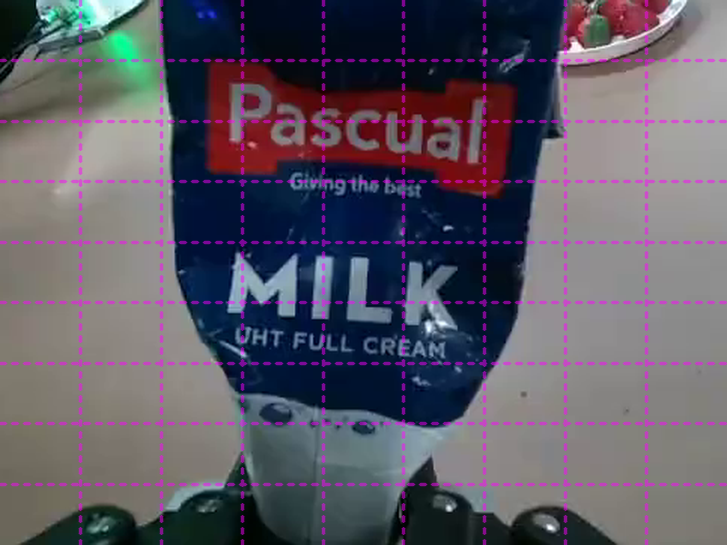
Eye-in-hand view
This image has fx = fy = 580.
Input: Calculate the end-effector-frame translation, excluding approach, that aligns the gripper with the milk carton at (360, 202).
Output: right: 0.7 cm / up: 6.9 cm
